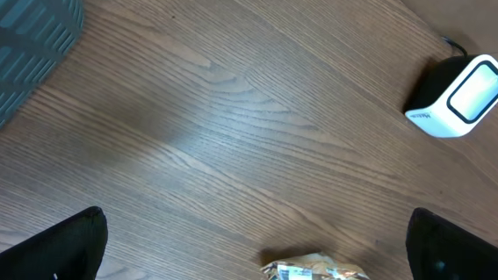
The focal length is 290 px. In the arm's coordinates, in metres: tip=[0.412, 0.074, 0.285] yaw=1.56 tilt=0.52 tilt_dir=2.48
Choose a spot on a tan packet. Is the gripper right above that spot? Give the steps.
Tan packet: pixel (310, 267)
Spot straight below the gripper: (177, 137)
Offset right in the picture ≈ 0.191 m
Offset up in the picture ≈ -0.197 m
Picture right, in the arm's axes = (cos(yaw), sin(yaw)) = (cos(1.56), sin(1.56)) = (0.011, 1.000)
Picture up, in the arm's axes = (-sin(yaw), cos(yaw)) = (-1.000, 0.011)
Move = offset right × picture right + offset up × picture up = 0.191 × (0.011, 1.000) + (-0.197) × (-1.000, 0.011) = (0.199, 0.189) m
New position = tip + move = (0.412, 0.074) + (0.199, 0.189) = (0.611, 0.263) m
Length of the move = √(0.199² + 0.189²) = 0.274 m
Lined up (within 0.02 m)? 0.274 ≥ 0.02, so no
